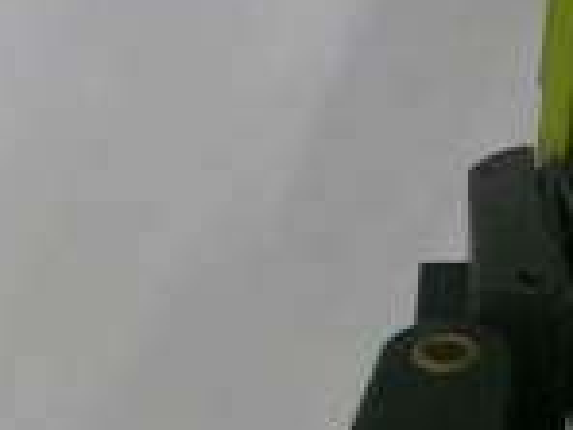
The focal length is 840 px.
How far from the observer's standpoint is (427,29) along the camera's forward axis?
0.203 metres

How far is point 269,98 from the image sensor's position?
216 millimetres

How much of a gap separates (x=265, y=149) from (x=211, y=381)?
0.191ft

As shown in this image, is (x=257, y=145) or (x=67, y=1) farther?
(x=67, y=1)

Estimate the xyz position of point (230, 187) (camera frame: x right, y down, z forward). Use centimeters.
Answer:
(-1.3, -0.7, 21.8)

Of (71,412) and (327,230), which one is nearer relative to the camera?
(327,230)

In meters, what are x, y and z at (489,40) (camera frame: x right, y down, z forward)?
(0.049, -0.042, 0.197)

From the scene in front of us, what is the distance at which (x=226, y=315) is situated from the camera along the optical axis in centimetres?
21.5

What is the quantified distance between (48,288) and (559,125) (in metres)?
0.168

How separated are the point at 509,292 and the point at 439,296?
0.013m

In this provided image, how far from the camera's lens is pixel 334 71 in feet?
0.690

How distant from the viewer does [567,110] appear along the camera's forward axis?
96 millimetres

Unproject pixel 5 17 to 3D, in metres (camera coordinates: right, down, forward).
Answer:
(-0.074, -0.054, 0.245)

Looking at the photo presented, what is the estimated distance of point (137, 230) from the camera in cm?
22.6

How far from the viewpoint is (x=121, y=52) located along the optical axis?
0.232 m

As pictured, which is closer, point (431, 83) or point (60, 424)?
point (431, 83)

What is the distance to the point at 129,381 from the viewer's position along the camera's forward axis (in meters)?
0.223

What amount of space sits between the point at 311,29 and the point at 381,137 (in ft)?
0.111

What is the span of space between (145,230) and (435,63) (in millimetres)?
85

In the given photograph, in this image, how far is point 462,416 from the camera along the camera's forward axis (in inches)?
2.45
